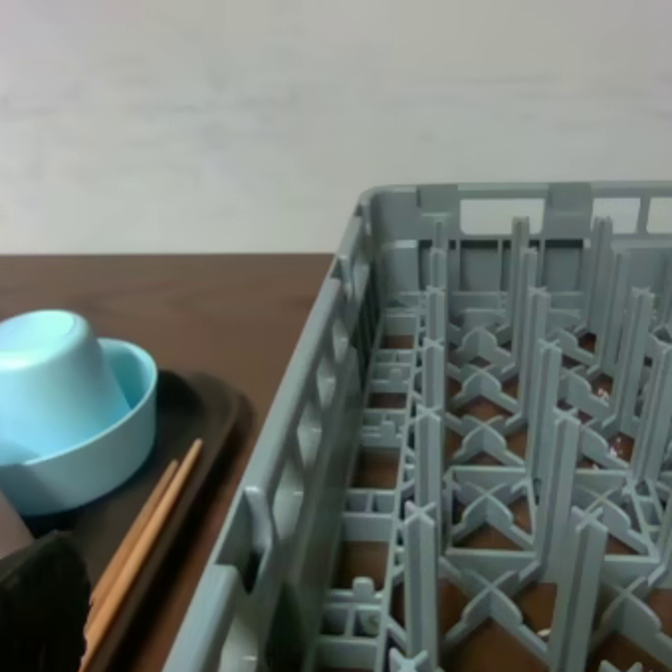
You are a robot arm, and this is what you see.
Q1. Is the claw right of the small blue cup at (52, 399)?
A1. yes

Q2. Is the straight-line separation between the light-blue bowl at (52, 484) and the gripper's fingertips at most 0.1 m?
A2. no

